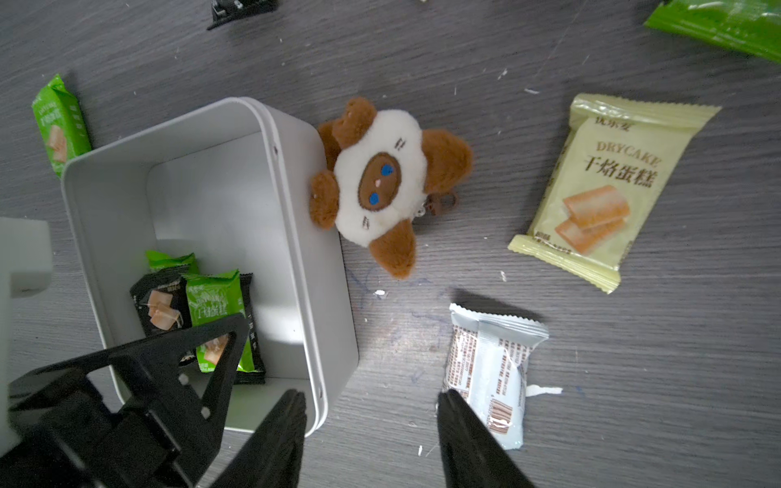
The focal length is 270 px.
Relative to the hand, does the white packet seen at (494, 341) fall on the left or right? right
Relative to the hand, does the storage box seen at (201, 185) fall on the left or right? left
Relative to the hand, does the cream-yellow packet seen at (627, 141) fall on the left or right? right
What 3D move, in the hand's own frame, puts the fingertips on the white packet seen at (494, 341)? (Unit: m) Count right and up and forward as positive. [0.066, -0.031, 0.058]
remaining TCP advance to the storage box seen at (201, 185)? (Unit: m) 0.160
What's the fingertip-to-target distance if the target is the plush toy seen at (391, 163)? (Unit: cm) 10.3
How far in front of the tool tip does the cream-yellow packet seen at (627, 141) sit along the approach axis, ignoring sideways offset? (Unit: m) 0.075
